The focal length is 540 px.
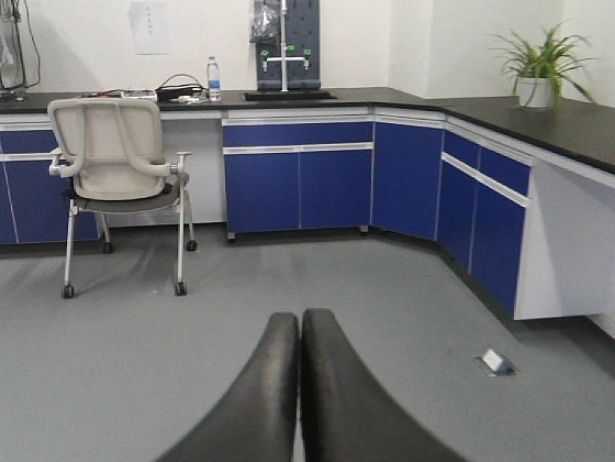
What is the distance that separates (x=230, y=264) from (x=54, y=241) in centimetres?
90.8

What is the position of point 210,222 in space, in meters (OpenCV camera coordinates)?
(-0.582, -0.051, 3.230)

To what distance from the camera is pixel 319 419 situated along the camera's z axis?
8.2cm

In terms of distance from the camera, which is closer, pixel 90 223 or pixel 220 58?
pixel 90 223

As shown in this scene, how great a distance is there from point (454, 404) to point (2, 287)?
200.5 centimetres

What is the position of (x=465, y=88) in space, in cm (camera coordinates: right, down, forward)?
(81.2, -73.5, 279.0)

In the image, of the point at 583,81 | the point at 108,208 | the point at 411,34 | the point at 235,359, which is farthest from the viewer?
the point at 411,34

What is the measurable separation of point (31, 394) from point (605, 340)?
1977 mm

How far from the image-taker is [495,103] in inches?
100.22

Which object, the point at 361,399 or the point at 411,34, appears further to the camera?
the point at 411,34

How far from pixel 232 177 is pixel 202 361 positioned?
114.2 cm

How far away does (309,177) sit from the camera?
283.0 cm

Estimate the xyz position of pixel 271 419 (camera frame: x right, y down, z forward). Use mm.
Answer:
(-5, 26, 76)

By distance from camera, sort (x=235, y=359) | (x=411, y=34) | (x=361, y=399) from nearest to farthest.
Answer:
(x=361, y=399)
(x=235, y=359)
(x=411, y=34)

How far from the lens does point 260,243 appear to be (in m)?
2.940

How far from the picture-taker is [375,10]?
323.5 cm

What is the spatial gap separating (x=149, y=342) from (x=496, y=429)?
1.210 m

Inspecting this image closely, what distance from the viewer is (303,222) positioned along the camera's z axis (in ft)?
9.575

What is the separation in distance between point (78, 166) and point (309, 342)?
2.299 meters

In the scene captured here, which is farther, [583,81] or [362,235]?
[362,235]

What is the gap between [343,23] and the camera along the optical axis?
3.239 metres

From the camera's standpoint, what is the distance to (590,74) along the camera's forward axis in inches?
100.54

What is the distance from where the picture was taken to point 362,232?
3.059 metres
